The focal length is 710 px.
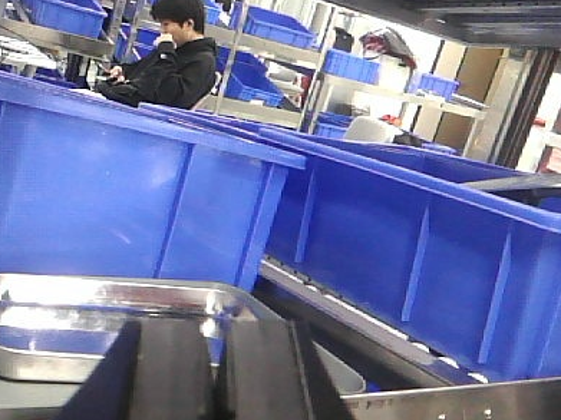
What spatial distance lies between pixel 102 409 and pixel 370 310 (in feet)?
2.453

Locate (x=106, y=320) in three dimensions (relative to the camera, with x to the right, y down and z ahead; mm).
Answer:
(-150, 96, 611)

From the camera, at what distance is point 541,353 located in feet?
2.337

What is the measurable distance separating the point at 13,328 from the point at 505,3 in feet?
3.449

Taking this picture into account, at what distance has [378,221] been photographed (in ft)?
2.648

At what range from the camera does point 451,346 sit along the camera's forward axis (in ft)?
2.452

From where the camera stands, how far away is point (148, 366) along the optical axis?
0.100 metres

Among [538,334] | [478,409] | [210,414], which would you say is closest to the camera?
[210,414]

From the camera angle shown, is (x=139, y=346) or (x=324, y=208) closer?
(x=139, y=346)

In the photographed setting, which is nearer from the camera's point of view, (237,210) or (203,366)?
(203,366)

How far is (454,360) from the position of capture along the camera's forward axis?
744mm

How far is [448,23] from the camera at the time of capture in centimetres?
152.7

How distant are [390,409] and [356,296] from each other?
286 millimetres

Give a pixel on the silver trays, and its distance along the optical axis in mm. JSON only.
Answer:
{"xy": [105, 327], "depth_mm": 599}

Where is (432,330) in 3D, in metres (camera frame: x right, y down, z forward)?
(0.154, 0.122, 0.763)

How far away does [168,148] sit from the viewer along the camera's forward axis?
69.0 cm

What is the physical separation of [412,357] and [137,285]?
0.264 metres

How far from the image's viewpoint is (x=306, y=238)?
893mm

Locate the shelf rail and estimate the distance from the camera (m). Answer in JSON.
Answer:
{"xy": [507, 414], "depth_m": 0.620}
